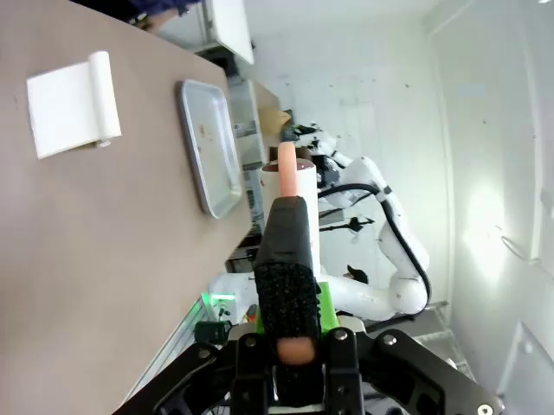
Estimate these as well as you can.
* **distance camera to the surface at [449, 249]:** 4.23 meters
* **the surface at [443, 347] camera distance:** 3.94 meters
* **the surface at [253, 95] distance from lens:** 1.98 meters
